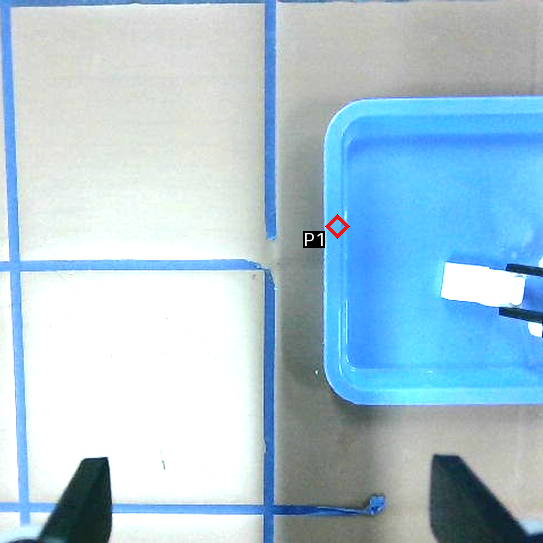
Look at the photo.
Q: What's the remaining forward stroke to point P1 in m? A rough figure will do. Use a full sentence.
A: The approach depth from the fingertips to point P1 is about 0.30 m.
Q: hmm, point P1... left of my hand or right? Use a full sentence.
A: With respect to the fingers, point P1 is located on the right.
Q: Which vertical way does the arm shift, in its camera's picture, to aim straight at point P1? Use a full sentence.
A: To aim directly at point P1, the end effector must shift, in its own camera frame, up.
